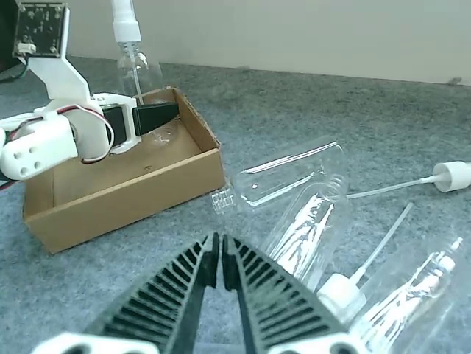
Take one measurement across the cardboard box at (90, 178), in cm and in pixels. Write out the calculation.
Actual size ≈ 15.8 cm
Edges: (24, 205), (209, 130)
Apparent size = √((209 − 24)² + (205 − 130)²) = 200 px
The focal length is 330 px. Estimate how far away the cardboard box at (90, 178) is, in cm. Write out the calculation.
Depth = focal length × actual size ÷ apparent size = 330 × 15.8 ÷ 200 = 26.1 cm
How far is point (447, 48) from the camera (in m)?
0.369
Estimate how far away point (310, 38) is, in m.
0.427
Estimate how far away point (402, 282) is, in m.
0.213
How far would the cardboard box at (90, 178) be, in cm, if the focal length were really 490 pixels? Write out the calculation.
Depth = focal length × actual size ÷ apparent size = 490 × 15.8 ÷ 200 = 38.7 cm
